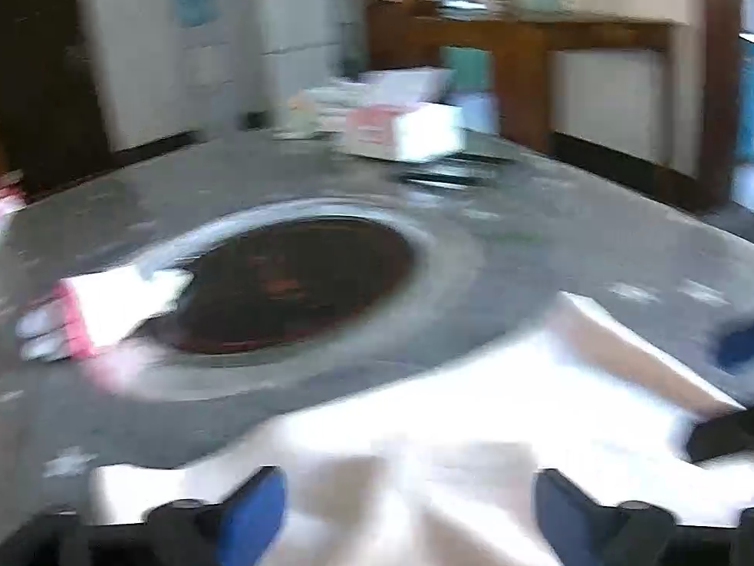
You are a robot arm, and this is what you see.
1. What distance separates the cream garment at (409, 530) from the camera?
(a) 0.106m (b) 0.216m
b
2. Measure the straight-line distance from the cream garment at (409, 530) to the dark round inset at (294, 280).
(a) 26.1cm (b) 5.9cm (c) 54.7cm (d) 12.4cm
a
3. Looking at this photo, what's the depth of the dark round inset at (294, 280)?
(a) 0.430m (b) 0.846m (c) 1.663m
a
